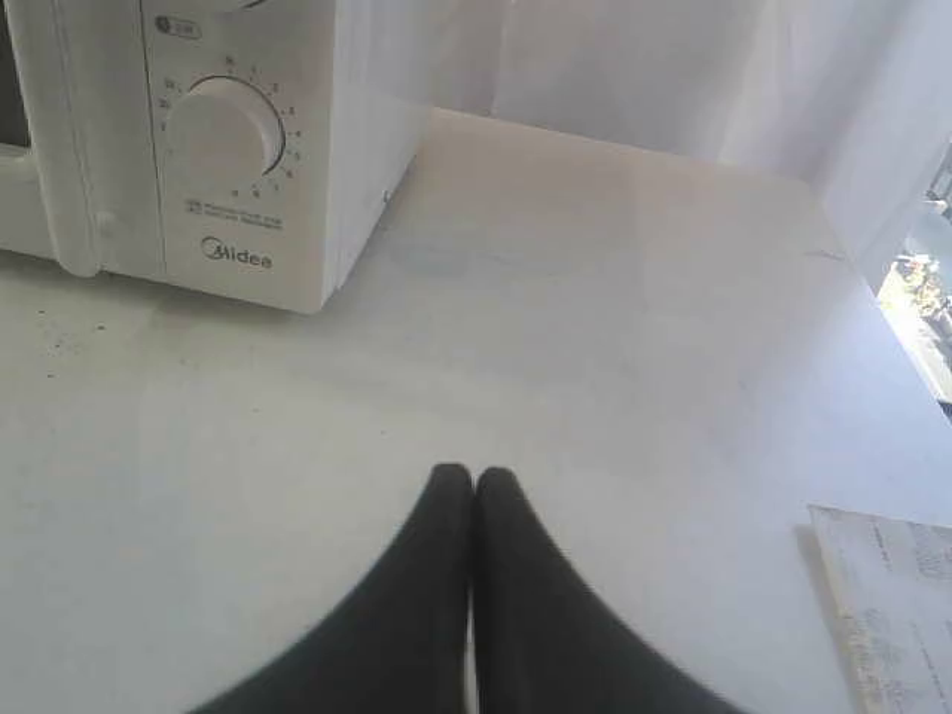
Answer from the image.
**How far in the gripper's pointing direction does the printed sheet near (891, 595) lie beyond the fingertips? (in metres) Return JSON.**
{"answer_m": 0.152}

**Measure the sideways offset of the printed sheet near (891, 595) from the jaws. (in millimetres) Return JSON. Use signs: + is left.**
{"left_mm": -180}

